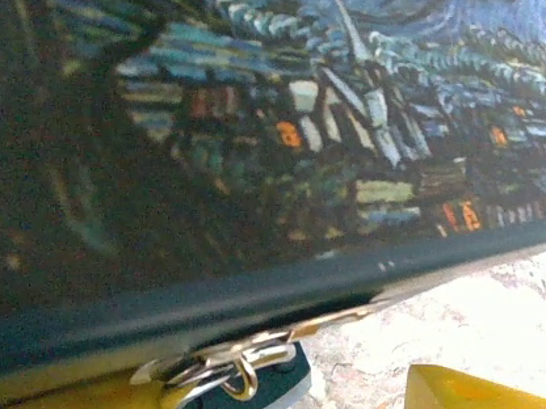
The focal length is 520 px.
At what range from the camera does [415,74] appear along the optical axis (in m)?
0.066

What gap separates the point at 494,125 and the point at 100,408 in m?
0.067

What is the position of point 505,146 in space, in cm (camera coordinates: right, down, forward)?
(3.1, -0.8, 6.8)

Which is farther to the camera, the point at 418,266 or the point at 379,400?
the point at 379,400

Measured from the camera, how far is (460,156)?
63 millimetres

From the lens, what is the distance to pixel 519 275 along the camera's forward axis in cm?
18.8

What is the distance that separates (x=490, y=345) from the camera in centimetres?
16.3

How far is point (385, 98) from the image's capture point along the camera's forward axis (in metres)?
0.061

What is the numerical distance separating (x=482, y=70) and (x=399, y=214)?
0.033 m

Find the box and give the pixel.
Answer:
[289,147]

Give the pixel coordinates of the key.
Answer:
[235,376]

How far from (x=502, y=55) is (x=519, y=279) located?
0.434 feet

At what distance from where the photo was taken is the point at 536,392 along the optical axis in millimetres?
165

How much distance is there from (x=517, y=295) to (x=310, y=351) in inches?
3.77

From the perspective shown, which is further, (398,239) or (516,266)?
(516,266)

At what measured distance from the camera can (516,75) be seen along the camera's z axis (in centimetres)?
7.8

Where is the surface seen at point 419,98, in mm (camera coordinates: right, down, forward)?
(18, -13, 64)

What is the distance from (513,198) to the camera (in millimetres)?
64

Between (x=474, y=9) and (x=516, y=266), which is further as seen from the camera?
(x=516, y=266)
